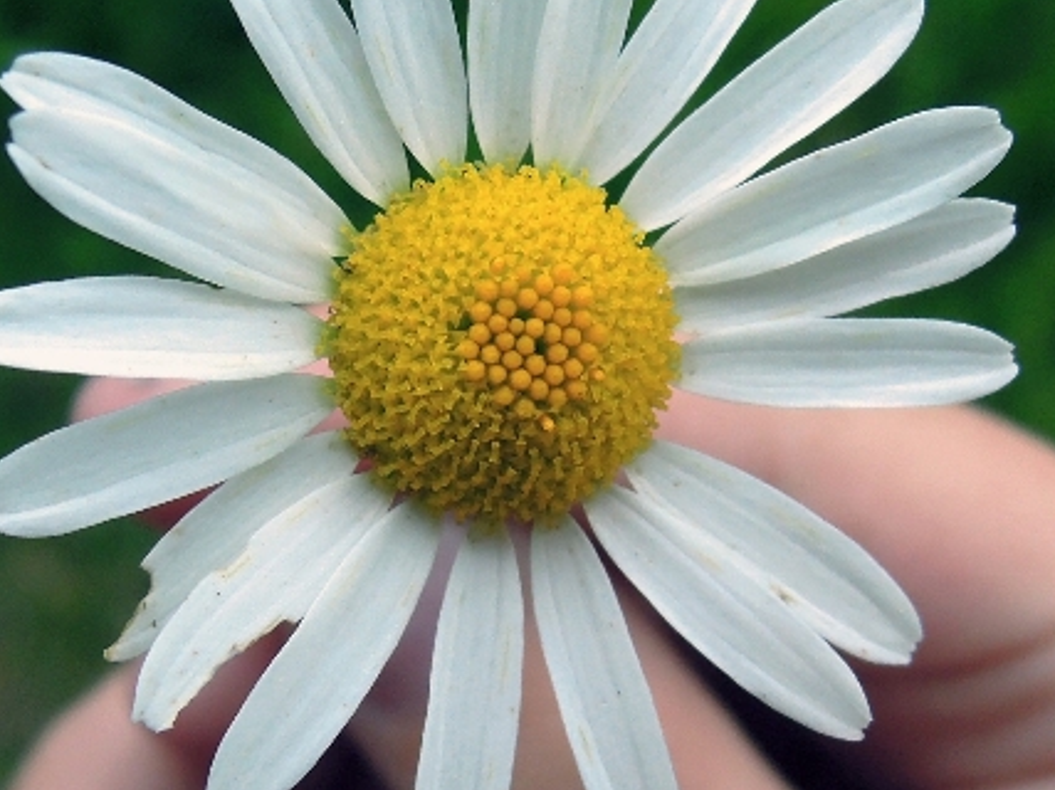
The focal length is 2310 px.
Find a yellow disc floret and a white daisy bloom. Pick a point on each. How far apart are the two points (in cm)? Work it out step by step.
Yellow disc floret: pixel (502, 344), depth ~ 9.6 cm
White daisy bloom: pixel (487, 327), depth ~ 9.6 cm
Gap across the image ~ 0.1 cm
Depth gap = 9.6 - 9.6 = 0.0 cm
Straight-line distance = sqrt(gap across the image**2 + depth gap**2) = sqrt(0.1**2 + 0.0**2) = 0.1 cm
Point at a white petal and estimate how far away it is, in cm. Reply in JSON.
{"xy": [470, 724], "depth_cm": 10.0}
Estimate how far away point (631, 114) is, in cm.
10.0
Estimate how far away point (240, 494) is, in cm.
9.9
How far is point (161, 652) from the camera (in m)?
0.09
